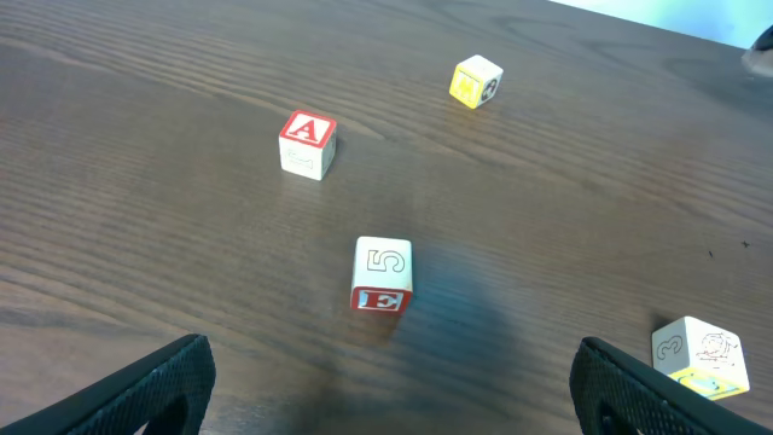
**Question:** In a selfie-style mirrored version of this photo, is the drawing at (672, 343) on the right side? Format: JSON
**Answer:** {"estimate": "no"}

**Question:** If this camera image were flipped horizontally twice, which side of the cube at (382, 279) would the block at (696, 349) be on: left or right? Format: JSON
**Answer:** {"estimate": "right"}

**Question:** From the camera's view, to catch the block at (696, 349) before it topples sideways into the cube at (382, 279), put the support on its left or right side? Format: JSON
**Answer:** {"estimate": "left"}

